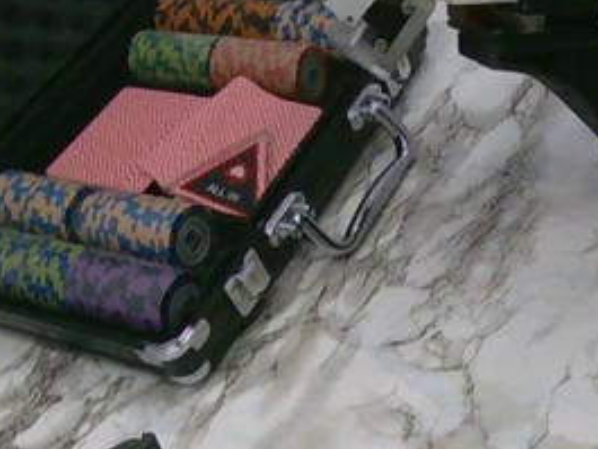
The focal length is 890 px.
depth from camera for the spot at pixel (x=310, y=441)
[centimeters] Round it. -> 42 cm.
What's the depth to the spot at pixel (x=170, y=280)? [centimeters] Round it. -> 46 cm.
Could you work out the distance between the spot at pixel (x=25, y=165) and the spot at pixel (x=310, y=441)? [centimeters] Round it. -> 29 cm.
